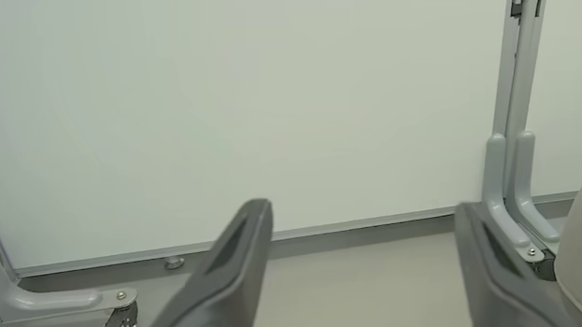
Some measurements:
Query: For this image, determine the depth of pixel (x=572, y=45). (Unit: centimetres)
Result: 82.4 centimetres, roughly.
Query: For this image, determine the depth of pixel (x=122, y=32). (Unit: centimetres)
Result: 74.8 centimetres, roughly.
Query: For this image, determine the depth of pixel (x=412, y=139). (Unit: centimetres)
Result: 87.3 centimetres, roughly.
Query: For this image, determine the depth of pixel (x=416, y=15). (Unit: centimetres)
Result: 78.3 centimetres, roughly.
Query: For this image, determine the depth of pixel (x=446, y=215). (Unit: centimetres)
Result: 103.8 centimetres, roughly.
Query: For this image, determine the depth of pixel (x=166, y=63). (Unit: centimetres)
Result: 77.3 centimetres, roughly.
